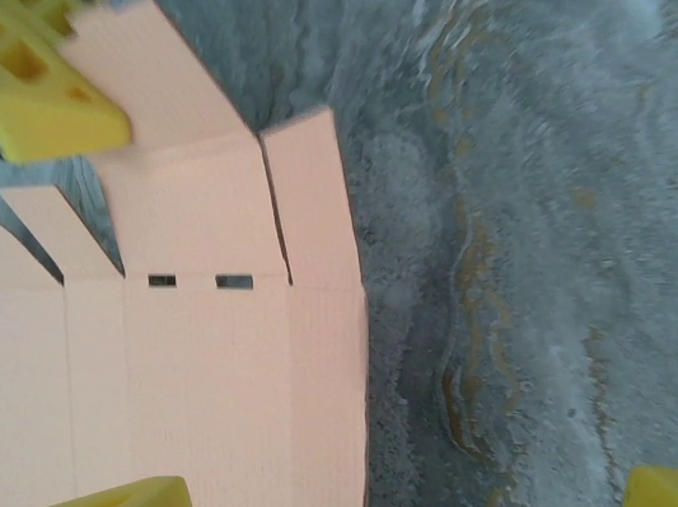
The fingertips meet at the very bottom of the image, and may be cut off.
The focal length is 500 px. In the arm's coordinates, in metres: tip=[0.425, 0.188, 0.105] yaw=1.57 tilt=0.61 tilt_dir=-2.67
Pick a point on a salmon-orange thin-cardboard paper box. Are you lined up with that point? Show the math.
Salmon-orange thin-cardboard paper box: at (129, 378)
Spot straight below the gripper: (480, 425)
Gap right in the picture ≈ -0.141 m
Gap up in the picture ≈ 0.017 m
Picture right, in the arm's axes = (cos(yaw), sin(yaw)) = (cos(1.57), sin(1.57)) = (0.001, 1.000)
Picture up, in the arm's axes = (-sin(yaw), cos(yaw)) = (-1.000, 0.001)
Move = gap right × picture right + gap up × picture up = -0.141 × (0.001, 1.000) + 0.017 × (-1.000, 0.001) = (-0.017, -0.141) m
Goal = tip + move = (0.425, 0.188) + (-0.017, -0.141) = (0.408, 0.047) m
Length of the move = √((-0.017)² + (-0.141)²) = 0.142 m
Lined up (within 0.02 m)? 0.142 ≥ 0.02, so no
